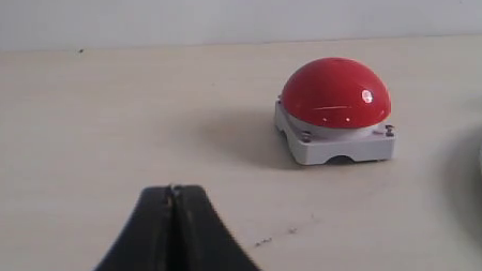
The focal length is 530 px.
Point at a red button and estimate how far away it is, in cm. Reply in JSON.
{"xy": [333, 92], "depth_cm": 44.3}
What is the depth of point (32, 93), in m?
0.631
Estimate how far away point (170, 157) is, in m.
0.488
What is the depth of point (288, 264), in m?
0.365
